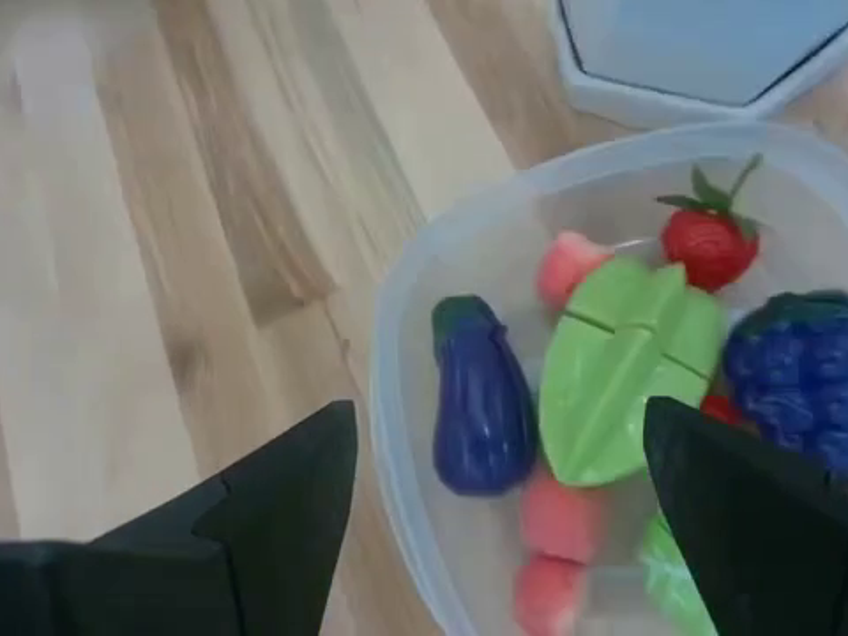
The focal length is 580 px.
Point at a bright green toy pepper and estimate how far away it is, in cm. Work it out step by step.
Position in the image: (640, 329)
Endpoints: (587, 484), (664, 268)
Span in the image = sqrt((664 - 587)^2 + (484 - 268)^2) = 229 px
True span: about 7.1 cm
Depth = focal length * true span / span in the image = 580 * 7.1 / 229 = 18.0 cm
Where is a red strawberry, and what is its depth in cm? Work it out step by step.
Position in the image: (711, 239)
Endpoints: (668, 222), (752, 224)
Span in the image = sqrt((752 - 668)^2 + (224 - 222)^2) = 84 px
True span: about 2.8 cm
Depth = focal length * true span / span in the image = 580 * 2.8 / 84 = 19.3 cm
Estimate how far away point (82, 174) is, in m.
0.293
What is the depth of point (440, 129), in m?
0.259
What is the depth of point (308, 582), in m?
0.080
